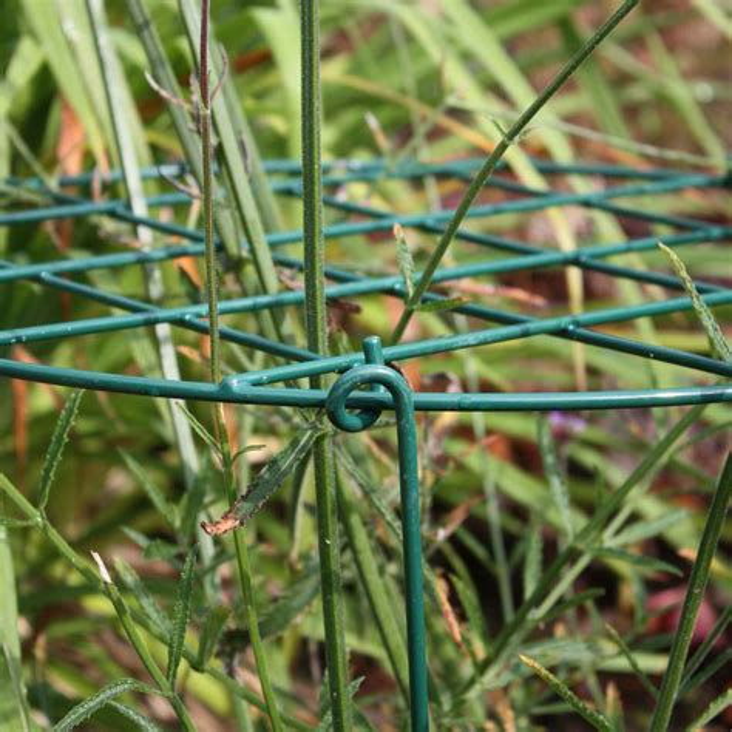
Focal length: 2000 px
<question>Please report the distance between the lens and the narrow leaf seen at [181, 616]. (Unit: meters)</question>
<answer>Depth: 0.548 m.</answer>
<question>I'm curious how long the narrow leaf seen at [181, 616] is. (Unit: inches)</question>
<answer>Around 1.5 in, longest side.</answer>
